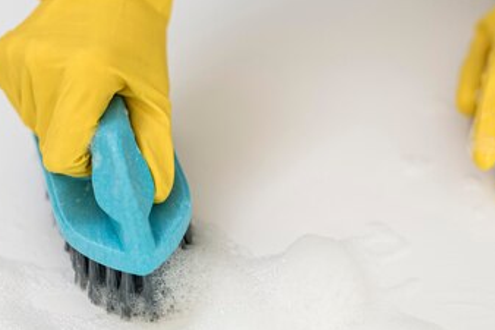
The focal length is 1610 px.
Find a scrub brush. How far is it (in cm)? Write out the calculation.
Position in the image: (119, 222)
Endpoints: (113, 99), (131, 316)
Size in pixels = √((131 - 113)² + (316 - 99)²) = 218 px
Actual size ≈ 10.6 cm
Depth = focal length × actual size / size in pixels = 1610 × 10.6 / 218 = 78.3 cm
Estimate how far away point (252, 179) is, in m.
0.89
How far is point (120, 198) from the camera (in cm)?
76.7
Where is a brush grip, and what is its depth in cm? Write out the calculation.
Position in the image: (122, 178)
Endpoints: (110, 101), (136, 248)
Size in pixels = √((136 - 110)² + (248 - 101)²) = 149 px
Actual size ≈ 7.1 cm
Depth = focal length × actual size / size in pixels = 1610 × 7.1 / 149 = 76.7 cm
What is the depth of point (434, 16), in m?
1.01
